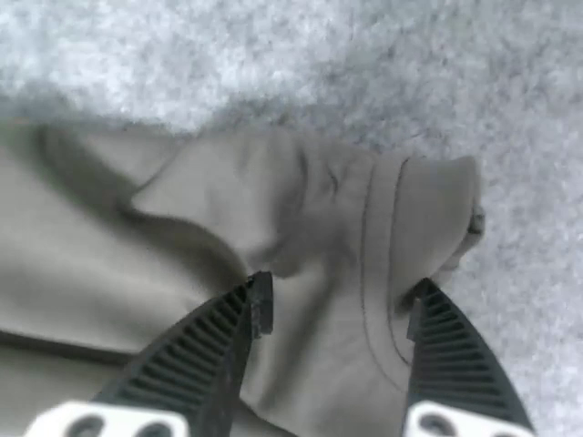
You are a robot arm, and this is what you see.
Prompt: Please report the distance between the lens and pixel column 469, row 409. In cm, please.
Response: 7.8 centimetres.

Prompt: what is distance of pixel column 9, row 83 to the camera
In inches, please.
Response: Maybe 5.2 inches.

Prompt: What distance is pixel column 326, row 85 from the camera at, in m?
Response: The camera is 0.130 metres from pixel column 326, row 85.

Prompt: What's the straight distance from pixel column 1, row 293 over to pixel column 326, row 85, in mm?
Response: Around 125 millimetres.

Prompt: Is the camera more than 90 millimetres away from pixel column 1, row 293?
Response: Yes

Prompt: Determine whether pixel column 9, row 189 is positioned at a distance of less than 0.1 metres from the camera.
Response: No

